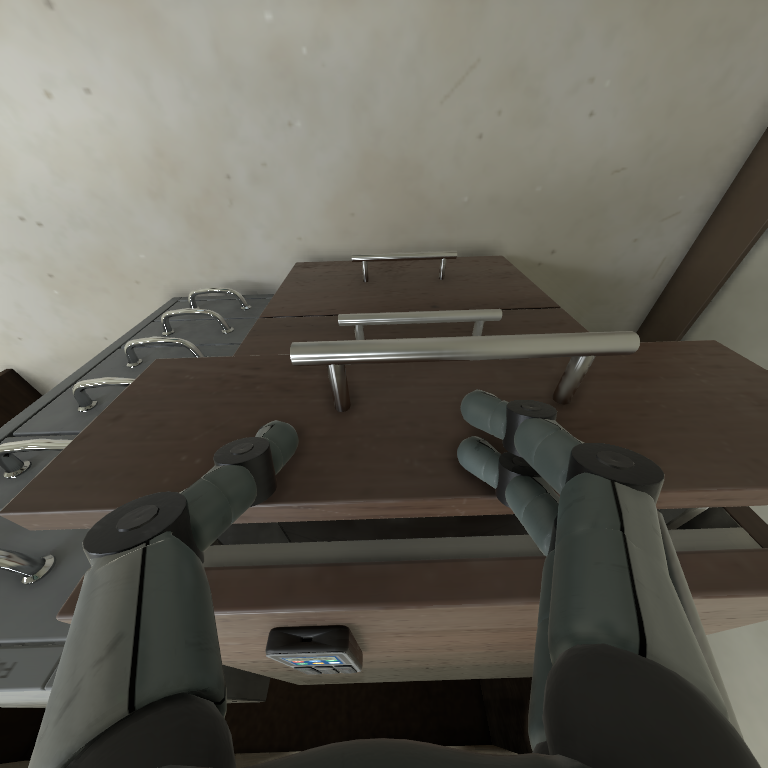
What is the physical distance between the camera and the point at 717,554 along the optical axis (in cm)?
15.4

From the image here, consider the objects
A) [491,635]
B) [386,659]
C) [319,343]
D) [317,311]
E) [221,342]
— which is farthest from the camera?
[221,342]

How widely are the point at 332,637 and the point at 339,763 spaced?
171 mm

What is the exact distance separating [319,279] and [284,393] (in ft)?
1.207

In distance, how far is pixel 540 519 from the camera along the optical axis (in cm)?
8.5

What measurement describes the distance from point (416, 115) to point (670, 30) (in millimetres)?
374

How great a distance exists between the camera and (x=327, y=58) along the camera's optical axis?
1.366ft

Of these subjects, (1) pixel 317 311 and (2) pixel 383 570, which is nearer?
(2) pixel 383 570

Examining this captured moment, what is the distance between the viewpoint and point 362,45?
1.341 feet

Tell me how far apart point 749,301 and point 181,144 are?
3.446ft

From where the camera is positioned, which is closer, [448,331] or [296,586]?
[296,586]

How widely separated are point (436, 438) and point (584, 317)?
2.498 feet

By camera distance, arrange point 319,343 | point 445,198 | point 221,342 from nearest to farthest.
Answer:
1. point 319,343
2. point 221,342
3. point 445,198

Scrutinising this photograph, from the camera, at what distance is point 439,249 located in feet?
1.945

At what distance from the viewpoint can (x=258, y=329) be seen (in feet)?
1.175

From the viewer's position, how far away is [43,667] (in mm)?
184

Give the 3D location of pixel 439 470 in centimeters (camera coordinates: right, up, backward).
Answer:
(2.6, -4.0, -13.1)

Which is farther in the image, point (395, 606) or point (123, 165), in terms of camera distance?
point (123, 165)

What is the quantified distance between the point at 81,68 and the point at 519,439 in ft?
2.521

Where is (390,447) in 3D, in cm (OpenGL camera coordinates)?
(0.3, -3.2, -14.1)

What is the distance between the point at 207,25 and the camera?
39.4cm

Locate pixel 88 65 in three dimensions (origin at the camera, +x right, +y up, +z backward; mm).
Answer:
(-439, 473, -416)

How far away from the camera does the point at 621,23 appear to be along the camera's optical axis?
15.79 inches
